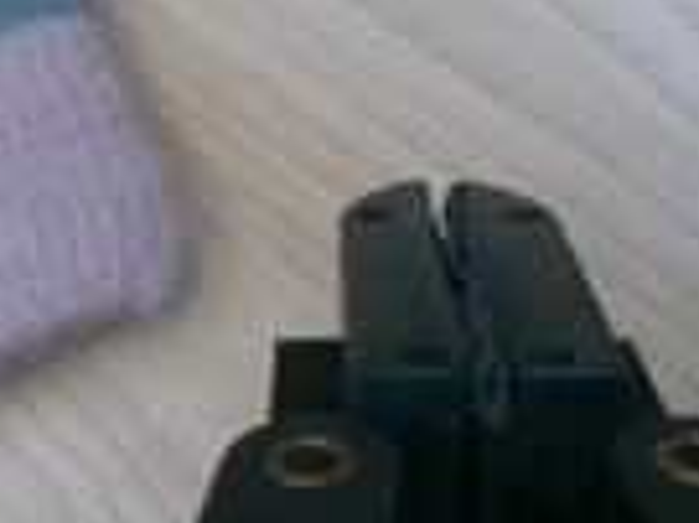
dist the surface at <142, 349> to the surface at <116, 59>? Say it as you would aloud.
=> Five centimetres.
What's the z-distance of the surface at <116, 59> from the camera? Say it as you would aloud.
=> Nineteen centimetres.
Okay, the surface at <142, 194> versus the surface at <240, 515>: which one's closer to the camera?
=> The surface at <240, 515>.
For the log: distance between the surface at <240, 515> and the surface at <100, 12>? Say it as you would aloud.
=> Fifteen centimetres.
